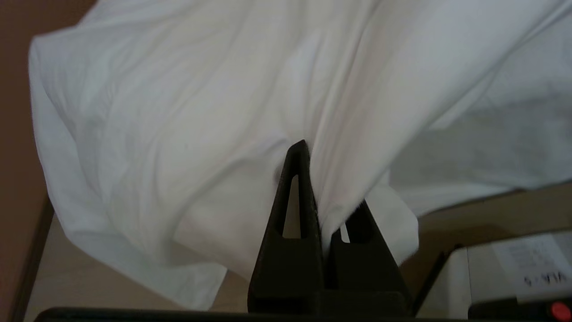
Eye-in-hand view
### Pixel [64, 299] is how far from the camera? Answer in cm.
about 95.2cm

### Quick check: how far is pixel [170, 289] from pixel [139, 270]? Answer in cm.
about 5.8cm

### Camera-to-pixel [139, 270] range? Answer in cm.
about 44.0cm

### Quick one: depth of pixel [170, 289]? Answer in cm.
about 46.2cm

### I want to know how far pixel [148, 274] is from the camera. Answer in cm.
about 44.6cm

